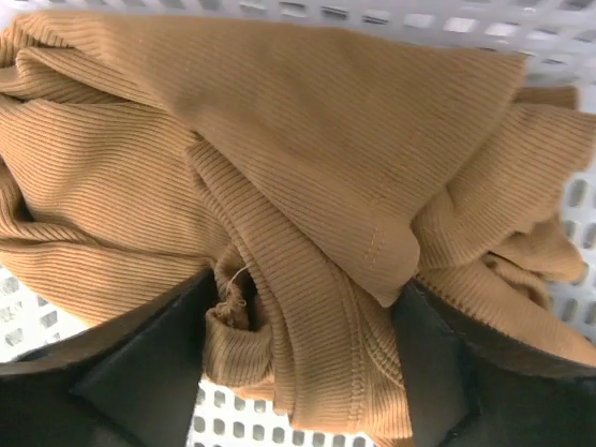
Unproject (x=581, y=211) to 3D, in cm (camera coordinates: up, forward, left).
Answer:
(0.4, 15.2, -10.6)

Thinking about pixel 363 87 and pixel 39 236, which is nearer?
pixel 363 87

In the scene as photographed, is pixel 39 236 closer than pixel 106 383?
No

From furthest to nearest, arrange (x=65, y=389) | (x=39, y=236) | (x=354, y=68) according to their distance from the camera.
(x=39, y=236) → (x=354, y=68) → (x=65, y=389)

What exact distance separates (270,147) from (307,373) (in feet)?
0.212

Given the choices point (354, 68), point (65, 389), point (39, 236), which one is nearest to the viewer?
point (65, 389)

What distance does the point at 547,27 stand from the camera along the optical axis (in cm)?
9.9

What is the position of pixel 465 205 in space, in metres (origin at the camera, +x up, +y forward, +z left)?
(0.005, 0.125, -0.051)

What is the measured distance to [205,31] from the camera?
0.337 ft

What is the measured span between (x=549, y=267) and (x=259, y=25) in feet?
0.394

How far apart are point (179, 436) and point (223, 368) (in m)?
0.021

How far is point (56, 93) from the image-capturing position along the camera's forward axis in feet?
0.395

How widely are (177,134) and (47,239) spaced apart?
5.3 centimetres

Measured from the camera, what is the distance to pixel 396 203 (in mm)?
117

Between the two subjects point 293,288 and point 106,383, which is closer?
point 106,383

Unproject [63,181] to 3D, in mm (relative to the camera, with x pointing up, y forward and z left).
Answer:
(12, 127, 69)

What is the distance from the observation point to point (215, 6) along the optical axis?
109 millimetres

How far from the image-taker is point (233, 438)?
199 mm

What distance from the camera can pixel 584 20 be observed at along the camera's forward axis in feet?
0.312

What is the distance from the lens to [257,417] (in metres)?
0.192

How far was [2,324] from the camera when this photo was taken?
151 mm

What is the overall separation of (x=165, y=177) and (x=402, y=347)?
8.9 cm
